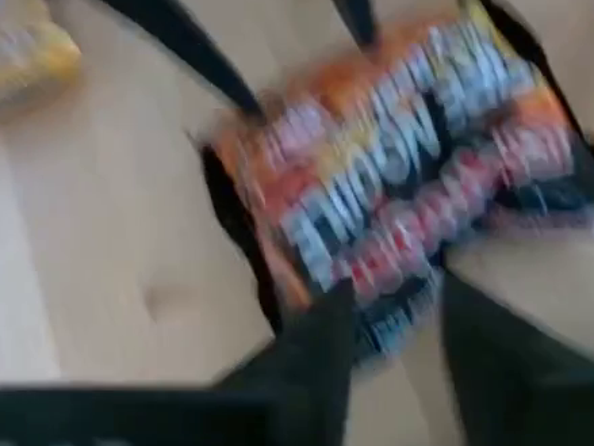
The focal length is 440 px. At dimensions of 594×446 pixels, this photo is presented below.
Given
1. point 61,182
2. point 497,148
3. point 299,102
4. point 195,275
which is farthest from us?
point 61,182

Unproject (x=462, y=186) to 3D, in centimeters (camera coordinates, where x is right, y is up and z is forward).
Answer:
(4.9, 1.1, 12.7)

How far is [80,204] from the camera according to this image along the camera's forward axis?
0.21 metres

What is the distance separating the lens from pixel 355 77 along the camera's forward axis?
14.4 centimetres

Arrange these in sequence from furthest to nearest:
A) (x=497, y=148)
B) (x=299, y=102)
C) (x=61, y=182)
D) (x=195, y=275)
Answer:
(x=61, y=182), (x=195, y=275), (x=299, y=102), (x=497, y=148)

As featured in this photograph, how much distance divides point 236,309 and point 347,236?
6.7 cm

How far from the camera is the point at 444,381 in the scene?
152 mm

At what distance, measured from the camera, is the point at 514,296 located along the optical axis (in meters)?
0.15

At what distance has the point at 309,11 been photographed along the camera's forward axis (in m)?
0.20

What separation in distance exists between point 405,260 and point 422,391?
0.06m

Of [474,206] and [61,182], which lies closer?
[474,206]

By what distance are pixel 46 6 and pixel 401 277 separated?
0.23m

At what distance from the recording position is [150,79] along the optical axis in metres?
0.21

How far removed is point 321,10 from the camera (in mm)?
198

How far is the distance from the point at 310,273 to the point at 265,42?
0.12 m

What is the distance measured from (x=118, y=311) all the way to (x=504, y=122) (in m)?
0.16

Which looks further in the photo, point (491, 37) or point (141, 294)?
point (141, 294)

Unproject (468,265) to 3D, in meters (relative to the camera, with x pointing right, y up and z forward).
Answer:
(0.064, -0.016, 0.158)

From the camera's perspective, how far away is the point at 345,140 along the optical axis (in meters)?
0.14

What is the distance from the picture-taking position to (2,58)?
0.22 metres

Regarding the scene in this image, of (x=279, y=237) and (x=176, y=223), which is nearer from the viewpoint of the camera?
(x=279, y=237)

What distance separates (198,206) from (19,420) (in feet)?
0.51

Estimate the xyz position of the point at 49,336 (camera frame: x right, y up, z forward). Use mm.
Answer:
(-102, -47, 196)
